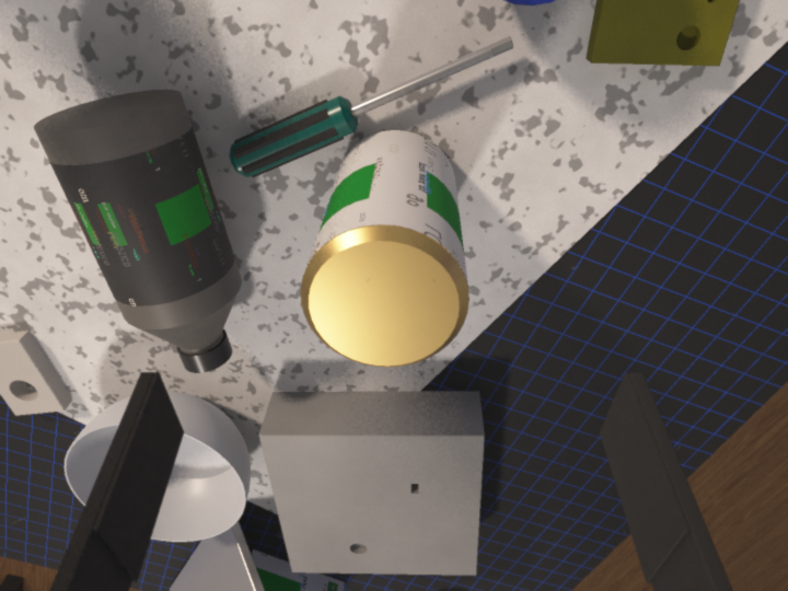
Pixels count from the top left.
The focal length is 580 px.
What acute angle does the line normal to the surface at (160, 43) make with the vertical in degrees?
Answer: 0 degrees.
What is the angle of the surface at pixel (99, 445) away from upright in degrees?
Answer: 26 degrees.
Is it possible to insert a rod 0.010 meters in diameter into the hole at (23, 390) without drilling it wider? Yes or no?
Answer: Yes.
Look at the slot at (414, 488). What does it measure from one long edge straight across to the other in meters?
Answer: 0.005 meters.
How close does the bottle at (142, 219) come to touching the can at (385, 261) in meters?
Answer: 0.060 meters.
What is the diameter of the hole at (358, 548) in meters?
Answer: 0.013 meters.
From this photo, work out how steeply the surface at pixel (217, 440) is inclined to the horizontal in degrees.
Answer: 87 degrees.
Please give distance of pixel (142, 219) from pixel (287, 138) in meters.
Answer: 0.080 meters.
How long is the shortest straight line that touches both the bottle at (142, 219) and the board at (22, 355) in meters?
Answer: 0.111 meters.
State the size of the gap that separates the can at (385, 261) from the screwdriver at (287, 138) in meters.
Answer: 0.006 meters.
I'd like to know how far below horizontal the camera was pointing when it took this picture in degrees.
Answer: 57 degrees.
